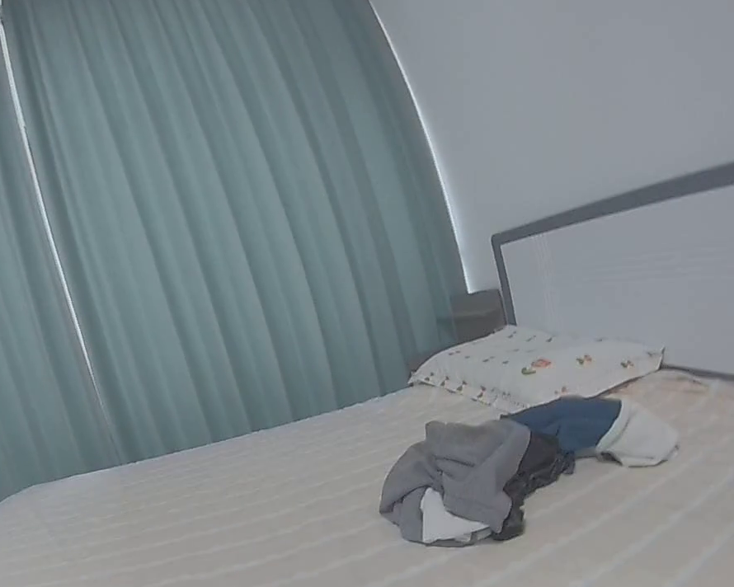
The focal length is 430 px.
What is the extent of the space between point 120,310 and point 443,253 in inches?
56.04

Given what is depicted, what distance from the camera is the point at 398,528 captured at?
62.2 cm

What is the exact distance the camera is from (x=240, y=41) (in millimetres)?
1818

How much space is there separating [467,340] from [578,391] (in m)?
0.95

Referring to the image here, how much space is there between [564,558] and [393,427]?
2.249 feet

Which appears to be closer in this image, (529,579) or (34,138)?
(529,579)

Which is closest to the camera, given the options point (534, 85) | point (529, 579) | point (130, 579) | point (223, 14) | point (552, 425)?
point (529, 579)

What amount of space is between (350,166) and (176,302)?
939 millimetres

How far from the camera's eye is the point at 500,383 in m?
1.14

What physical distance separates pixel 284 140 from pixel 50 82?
3.587 ft

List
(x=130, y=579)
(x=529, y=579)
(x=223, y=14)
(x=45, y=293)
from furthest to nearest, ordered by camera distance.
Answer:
(x=223, y=14)
(x=45, y=293)
(x=130, y=579)
(x=529, y=579)

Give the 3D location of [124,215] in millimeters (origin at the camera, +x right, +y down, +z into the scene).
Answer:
(-963, -369, 1607)

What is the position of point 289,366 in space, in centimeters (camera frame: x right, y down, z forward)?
(-31.2, 29.9, 177.2)

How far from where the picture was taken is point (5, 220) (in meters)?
1.44

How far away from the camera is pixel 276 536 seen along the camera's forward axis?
0.64 m

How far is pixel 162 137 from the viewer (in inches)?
66.18

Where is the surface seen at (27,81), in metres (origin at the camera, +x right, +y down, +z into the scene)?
(-1.401, -1.093, 1.516)

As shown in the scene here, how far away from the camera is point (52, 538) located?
26.74 inches

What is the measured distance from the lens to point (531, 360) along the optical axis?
3.700ft

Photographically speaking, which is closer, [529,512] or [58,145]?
[529,512]

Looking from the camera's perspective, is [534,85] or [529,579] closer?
[529,579]

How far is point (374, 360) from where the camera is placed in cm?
192.7

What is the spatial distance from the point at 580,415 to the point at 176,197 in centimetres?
159.3
